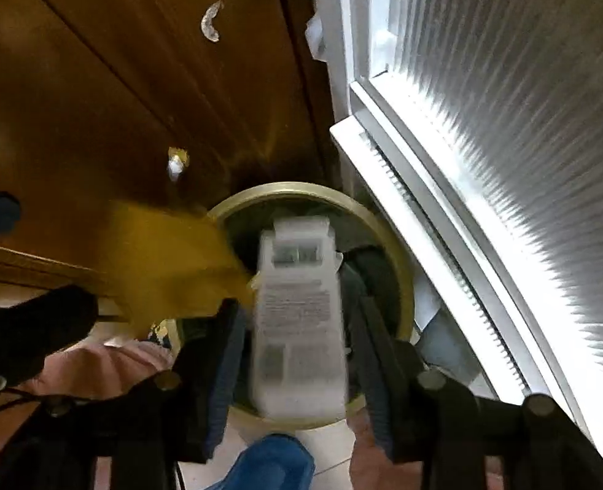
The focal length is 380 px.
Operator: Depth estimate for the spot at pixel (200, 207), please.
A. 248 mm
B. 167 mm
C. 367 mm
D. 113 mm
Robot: C
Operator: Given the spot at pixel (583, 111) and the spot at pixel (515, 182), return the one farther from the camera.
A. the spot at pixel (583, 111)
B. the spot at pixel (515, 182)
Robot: B
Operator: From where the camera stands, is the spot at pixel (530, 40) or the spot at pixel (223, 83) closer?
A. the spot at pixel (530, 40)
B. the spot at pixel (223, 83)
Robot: A
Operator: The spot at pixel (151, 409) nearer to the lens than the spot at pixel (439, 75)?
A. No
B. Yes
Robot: B
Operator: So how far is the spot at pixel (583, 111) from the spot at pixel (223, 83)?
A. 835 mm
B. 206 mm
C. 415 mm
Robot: B
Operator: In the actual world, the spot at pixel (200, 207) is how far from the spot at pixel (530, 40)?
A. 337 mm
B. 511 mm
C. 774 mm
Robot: A
